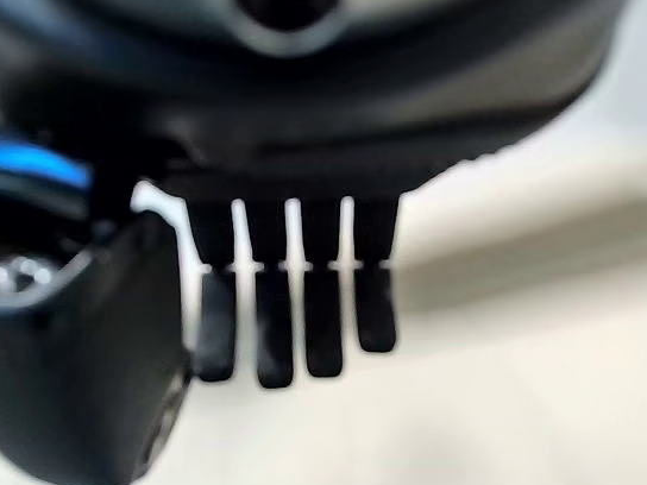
Looking through the camera, the surface at (121,8) is about 40 millimeters away.
The surface at (58,201) sits 51 millimeters from the camera.
The image puts the surface at (251,246) at a depth of 94 millimeters.
